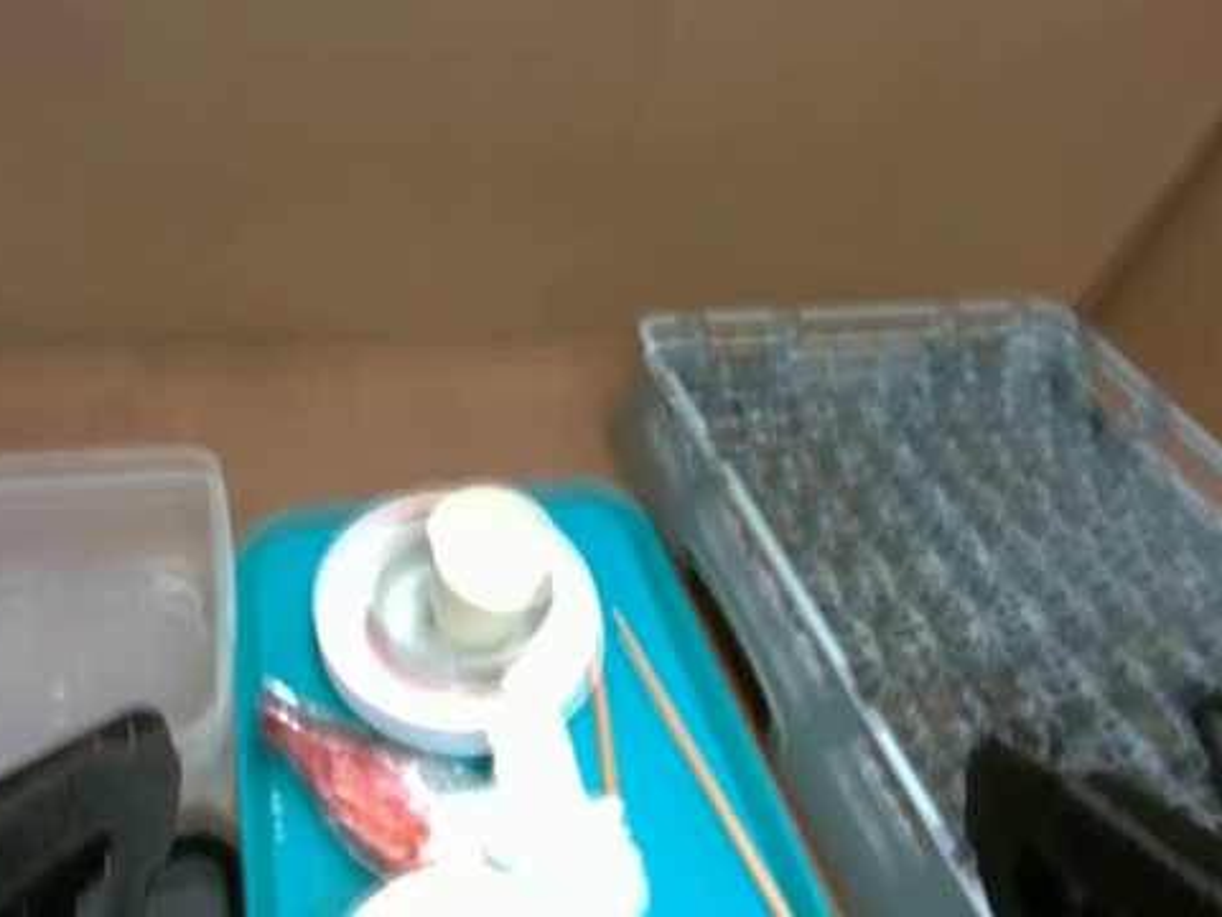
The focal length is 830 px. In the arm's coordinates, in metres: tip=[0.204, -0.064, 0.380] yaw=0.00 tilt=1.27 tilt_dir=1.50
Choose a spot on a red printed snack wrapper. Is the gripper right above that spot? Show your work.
Red printed snack wrapper: pixel (378, 780)
Going straight down, the gripper lands: below the picture
Error right in the picture ~ -0.027 m
Error up in the picture ~ 0.161 m
Picture right, in the arm's axes = (cos(yaw), sin(yaw)) = (cos(0.00), sin(0.00)) = (1.000, 0.000)
Picture up, in the arm's axes = (-sin(yaw), cos(yaw)) = (0.000, 1.000)
Move = error right * picture right + error up * picture up = -0.027 * (1.000, 0.000) + 0.161 * (0.000, 1.000) = (-0.027, 0.161) m
Goal = tip + move = (0.204, -0.064) + (-0.027, 0.161) = (0.177, 0.097) m
Length of the move = sqrt((-0.027)**2 + 0.161**2) = 0.163 m
Lined up (within 0.02 m)? 0.163 >= 0.02, so no
